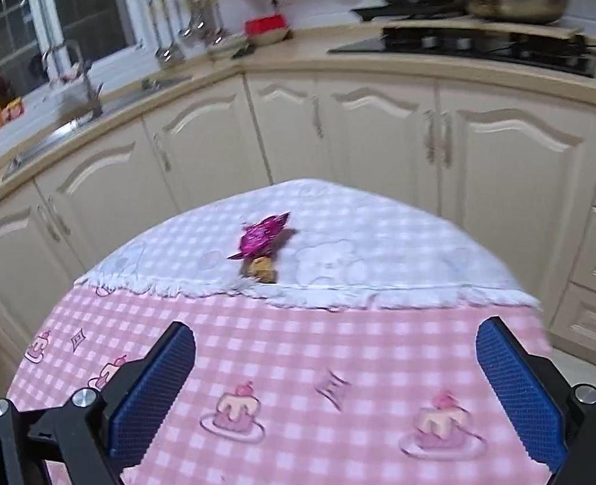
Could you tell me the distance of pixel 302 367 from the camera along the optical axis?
27.0 centimetres

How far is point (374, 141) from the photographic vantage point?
0.953 m

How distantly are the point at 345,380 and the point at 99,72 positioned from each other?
5.700ft

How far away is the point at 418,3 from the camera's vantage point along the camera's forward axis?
0.793m

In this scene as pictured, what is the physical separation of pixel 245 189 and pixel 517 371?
4.672 feet

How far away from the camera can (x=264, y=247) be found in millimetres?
377

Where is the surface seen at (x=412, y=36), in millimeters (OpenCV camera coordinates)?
(326, -606, 873)

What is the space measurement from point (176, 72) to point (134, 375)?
1.777m

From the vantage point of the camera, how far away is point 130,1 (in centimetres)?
129.8

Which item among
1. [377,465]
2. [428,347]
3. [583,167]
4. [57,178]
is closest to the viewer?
[377,465]

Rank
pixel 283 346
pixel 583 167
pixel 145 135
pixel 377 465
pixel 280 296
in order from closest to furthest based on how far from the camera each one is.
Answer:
pixel 377 465, pixel 283 346, pixel 280 296, pixel 583 167, pixel 145 135

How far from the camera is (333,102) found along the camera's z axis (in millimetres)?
981

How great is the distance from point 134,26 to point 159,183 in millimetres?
939

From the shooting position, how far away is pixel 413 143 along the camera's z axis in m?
0.853

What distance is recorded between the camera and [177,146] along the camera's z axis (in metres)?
1.184

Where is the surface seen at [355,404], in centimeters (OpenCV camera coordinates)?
(3.9, 11.7, 23.3)

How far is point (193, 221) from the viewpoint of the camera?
19.34 inches

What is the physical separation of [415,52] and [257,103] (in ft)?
2.242

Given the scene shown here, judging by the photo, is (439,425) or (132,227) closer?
(439,425)

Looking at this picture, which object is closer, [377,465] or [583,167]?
[377,465]

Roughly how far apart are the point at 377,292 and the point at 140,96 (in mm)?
1248

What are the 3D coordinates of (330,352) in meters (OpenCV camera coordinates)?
(0.025, 0.089, 0.275)

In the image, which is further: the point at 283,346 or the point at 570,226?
the point at 570,226
